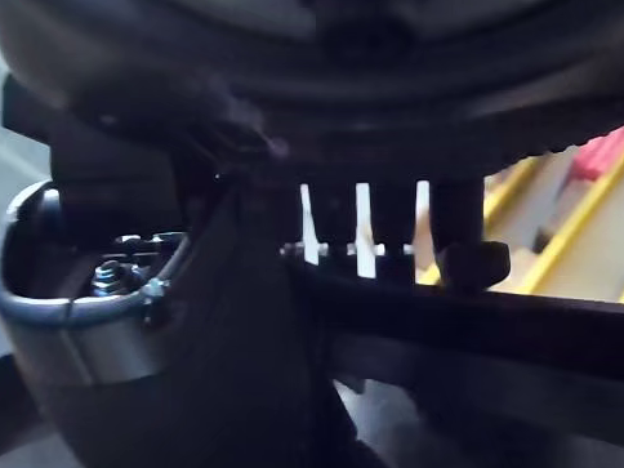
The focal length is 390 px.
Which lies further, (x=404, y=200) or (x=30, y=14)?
(x=404, y=200)

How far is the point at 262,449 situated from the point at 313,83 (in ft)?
0.22

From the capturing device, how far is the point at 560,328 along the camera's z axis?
0.275 feet

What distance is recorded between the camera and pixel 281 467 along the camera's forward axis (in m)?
0.08

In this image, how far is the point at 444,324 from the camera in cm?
9.3

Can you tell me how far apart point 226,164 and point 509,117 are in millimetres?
47

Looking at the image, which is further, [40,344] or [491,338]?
[491,338]

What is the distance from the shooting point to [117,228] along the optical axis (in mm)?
65

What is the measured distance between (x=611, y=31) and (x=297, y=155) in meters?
0.05

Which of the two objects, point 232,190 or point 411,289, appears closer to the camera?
point 232,190

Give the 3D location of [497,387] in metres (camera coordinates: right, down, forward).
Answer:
(0.042, 0.035, 0.086)

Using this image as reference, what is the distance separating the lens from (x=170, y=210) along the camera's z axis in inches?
2.50

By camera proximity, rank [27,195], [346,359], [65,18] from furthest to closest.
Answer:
[346,359], [27,195], [65,18]

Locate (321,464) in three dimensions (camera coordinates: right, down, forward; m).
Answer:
(0.002, 0.056, 0.094)

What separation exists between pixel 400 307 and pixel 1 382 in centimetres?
16.9

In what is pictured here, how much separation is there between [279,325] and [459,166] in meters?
0.05

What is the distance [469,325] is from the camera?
0.09m

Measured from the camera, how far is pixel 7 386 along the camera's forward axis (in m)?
0.16

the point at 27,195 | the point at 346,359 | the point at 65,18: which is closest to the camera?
the point at 65,18

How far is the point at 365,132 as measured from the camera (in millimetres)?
62

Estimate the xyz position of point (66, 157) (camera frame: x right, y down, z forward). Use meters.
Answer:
(-0.039, -0.012, 0.064)

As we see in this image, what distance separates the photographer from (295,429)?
8.2 centimetres

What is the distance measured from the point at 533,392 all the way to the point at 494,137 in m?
0.06
